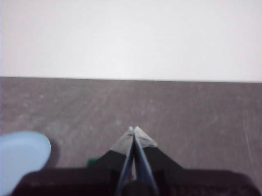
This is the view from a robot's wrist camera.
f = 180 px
- Of point [179, 81] and point [51, 120], which has the smaller depth? Tell me briefly.
- Going with point [51, 120].
- How much farther into the scene does point [27, 85] lie than point [145, 142]? Tell me briefly.
- Roughly 70.6 cm.
- how far is point [175, 48] from point [41, 77] in real life
Tell me briefly.
- Roughly 64.6 cm.
- depth of point [41, 77]
Tell me briefly.
- It's 90.0 cm away.
